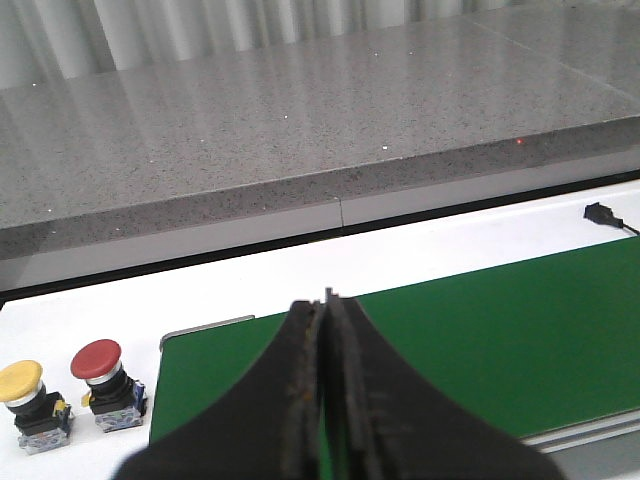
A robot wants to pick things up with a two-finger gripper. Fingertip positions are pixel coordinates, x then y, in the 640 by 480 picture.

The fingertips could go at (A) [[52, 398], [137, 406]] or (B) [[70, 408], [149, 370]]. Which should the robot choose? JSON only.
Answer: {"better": "B", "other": "blocked"}

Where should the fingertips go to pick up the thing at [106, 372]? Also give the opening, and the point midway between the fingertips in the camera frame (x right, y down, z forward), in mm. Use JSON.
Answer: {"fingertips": [[71, 402], [141, 358]], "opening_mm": 60, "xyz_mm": [-176, 134, 409]}

